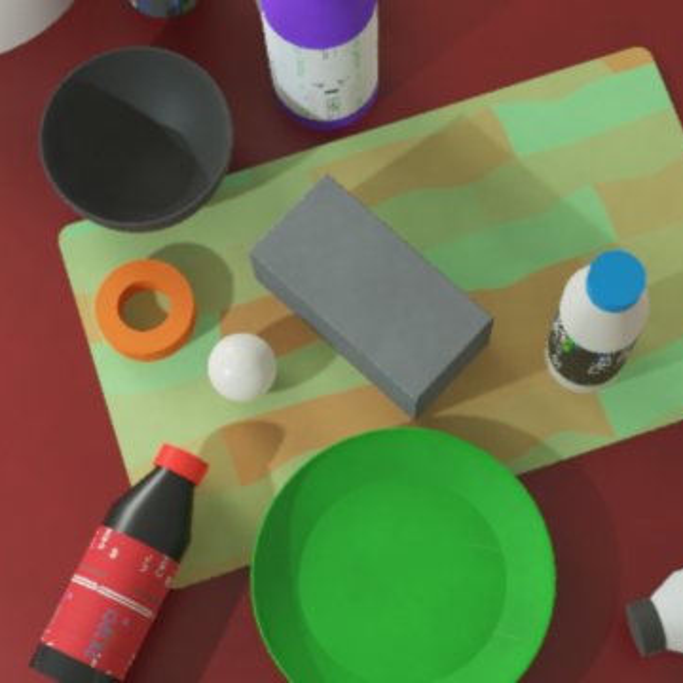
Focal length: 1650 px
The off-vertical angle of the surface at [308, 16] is 28°.
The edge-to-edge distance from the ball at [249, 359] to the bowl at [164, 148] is 7.3 cm.
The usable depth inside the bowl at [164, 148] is 5.1 cm.
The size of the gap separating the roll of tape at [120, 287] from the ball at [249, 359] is 2.2 cm.
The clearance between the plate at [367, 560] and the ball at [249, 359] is 4.8 cm.
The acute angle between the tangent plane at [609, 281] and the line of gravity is 90°.
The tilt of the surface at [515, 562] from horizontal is 24°.
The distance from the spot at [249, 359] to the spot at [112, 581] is 14.8 cm.
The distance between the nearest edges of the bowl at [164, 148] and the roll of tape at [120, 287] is 1.6 cm.
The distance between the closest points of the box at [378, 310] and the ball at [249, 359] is 2.8 cm.
